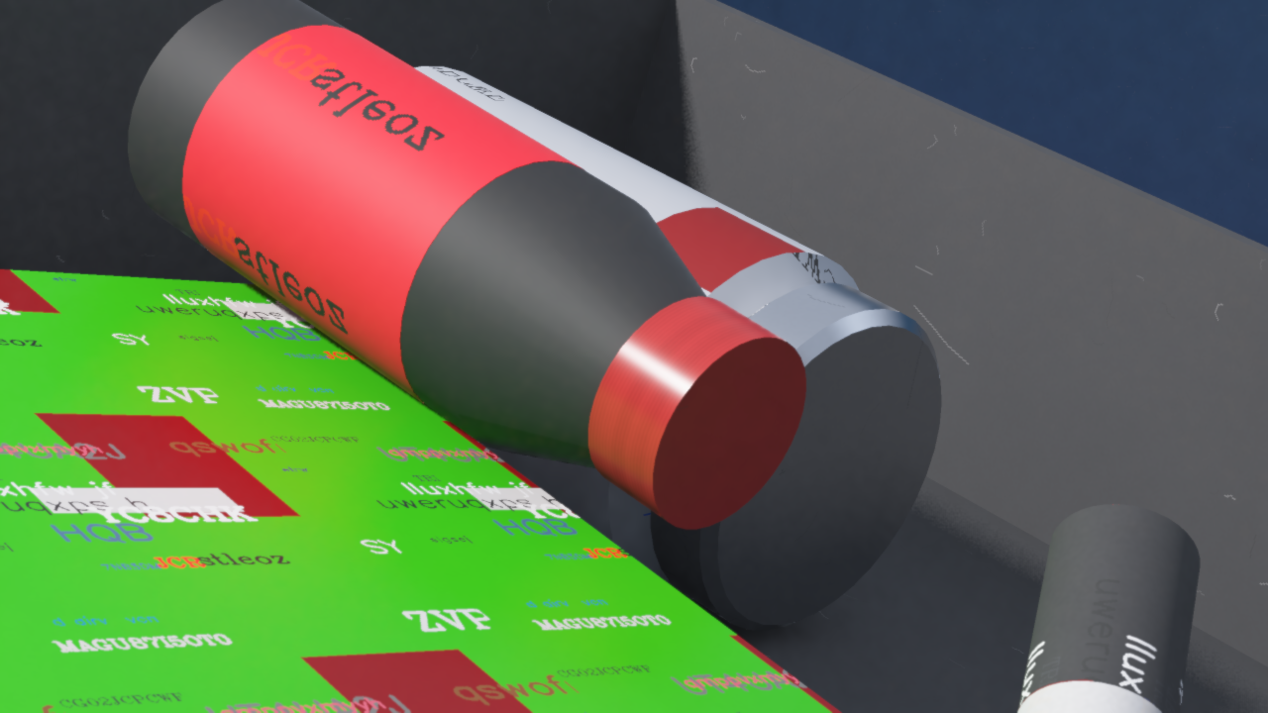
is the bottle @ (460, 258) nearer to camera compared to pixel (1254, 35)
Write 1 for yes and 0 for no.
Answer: 1
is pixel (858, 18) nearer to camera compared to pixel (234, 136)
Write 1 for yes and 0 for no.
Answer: 0
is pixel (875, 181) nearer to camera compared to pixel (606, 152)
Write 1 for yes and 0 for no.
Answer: 0
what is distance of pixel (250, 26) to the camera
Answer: roughly 425 millimeters
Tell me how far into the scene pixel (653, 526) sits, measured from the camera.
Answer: roughly 431 millimeters
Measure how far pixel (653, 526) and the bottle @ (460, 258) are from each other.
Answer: roughly 68 millimeters
